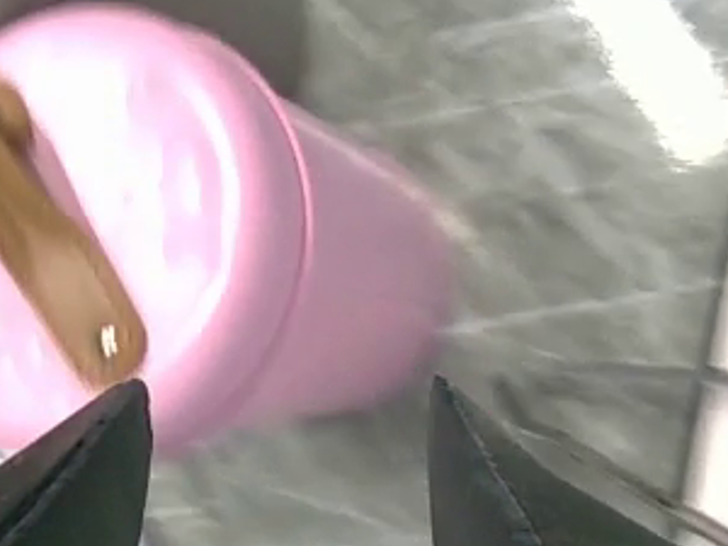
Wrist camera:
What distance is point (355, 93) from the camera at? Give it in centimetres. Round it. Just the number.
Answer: 36
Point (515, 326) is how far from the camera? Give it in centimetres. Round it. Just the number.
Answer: 34
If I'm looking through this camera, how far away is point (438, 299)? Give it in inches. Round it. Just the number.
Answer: 13
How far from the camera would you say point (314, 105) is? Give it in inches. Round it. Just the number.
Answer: 15
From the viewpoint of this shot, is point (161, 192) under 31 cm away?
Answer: Yes
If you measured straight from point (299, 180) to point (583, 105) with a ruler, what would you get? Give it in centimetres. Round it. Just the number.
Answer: 16
